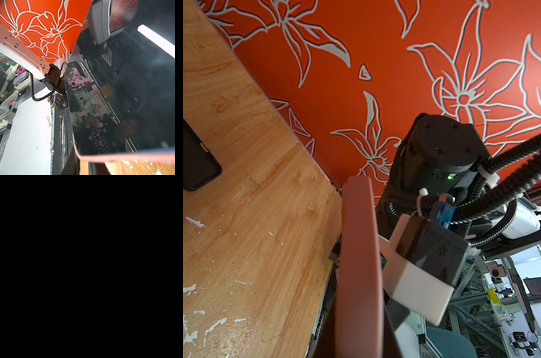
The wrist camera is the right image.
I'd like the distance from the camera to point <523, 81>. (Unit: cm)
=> Roughly 58.7 cm from the viewpoint.
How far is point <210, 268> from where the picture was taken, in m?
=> It's about 0.328 m away.
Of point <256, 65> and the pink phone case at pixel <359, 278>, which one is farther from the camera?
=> It would be point <256, 65>.
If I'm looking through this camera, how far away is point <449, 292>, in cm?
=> About 11.6 cm.
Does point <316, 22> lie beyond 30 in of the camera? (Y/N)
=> N.
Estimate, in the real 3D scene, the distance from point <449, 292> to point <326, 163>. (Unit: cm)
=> Around 70.4 cm.
